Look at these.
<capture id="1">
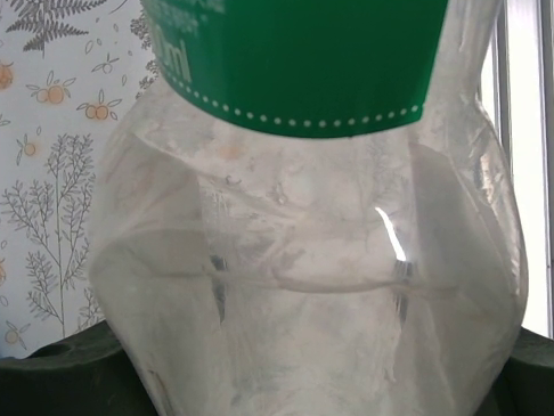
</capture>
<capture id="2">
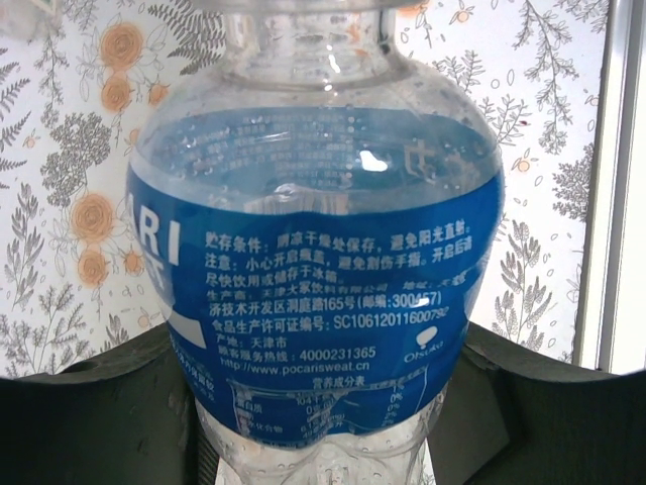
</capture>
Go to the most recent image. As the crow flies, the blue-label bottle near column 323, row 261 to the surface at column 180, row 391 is 55 mm.
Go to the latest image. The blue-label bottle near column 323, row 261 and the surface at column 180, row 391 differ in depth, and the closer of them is the blue-label bottle near column 323, row 261.
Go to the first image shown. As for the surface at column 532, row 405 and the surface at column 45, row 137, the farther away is the surface at column 45, row 137.
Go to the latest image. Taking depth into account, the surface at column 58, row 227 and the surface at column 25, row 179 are 54 mm apart.
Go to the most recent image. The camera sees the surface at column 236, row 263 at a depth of 52 mm.
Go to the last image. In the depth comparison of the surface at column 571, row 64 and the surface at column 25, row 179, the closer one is the surface at column 571, row 64.
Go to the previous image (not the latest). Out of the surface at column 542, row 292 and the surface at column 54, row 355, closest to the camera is the surface at column 54, row 355.
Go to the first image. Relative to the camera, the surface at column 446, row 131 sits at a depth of 292 mm.
